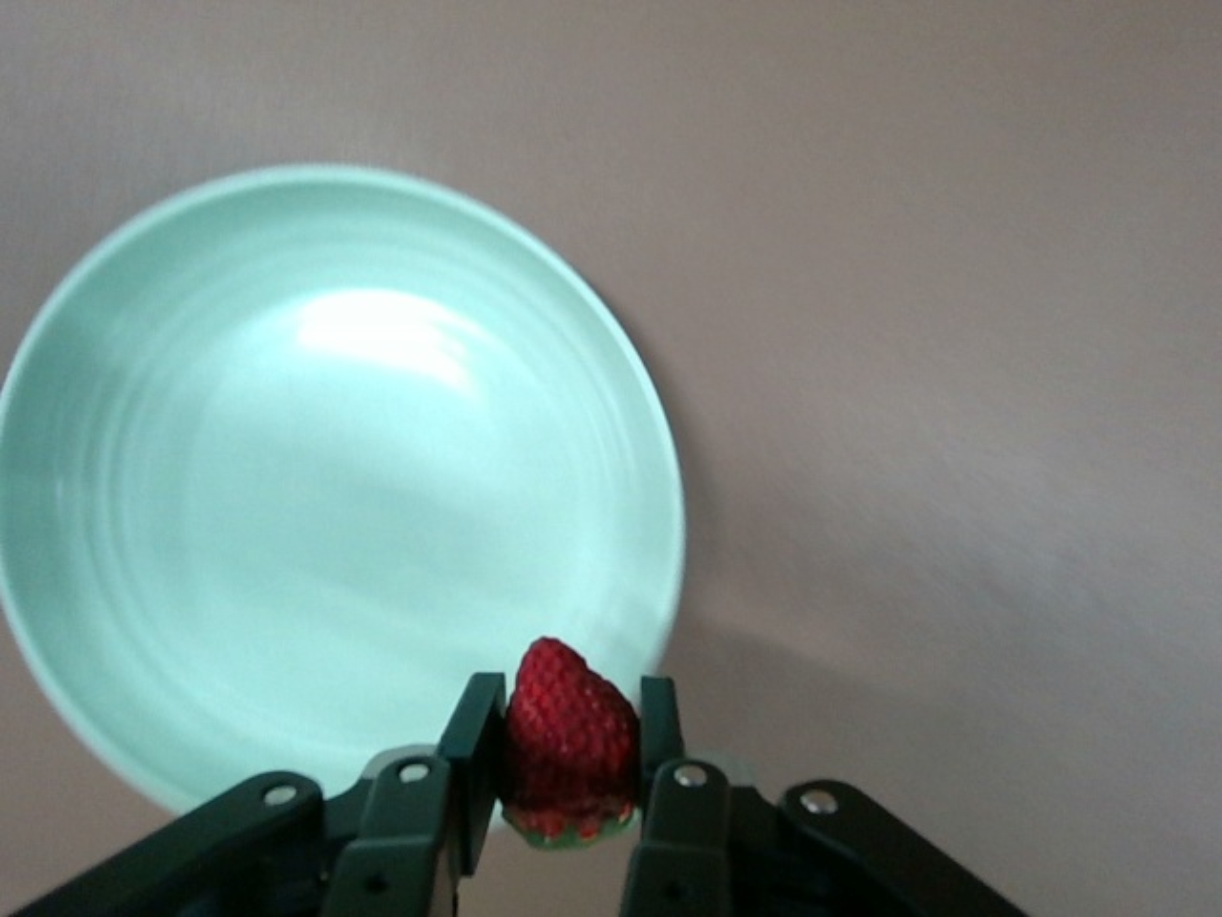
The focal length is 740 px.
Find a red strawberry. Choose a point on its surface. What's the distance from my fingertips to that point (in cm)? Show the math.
Where the fingertips would meet: pixel (570, 746), depth ≈ 16.4 cm
Red strawberry: pixel (569, 742), depth ≈ 13.5 cm
Ahead = object depth - fingertip depth = 13.5 - 16.4 = -2.9 cm
Right of the fingertips ≈ 0.2 cm
Down from the fingertips ≈ -1.2 cm
Distance = sqrt(ahead^2 + right^2 + down^2) = sqrt((-2.9)^2 + 0.2^2 + (-1.2)^2) = 3.1 cm
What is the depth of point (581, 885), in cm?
25.0
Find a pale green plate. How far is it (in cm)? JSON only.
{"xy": [327, 480], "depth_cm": 22.9}
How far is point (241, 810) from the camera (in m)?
0.107
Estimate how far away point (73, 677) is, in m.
0.219
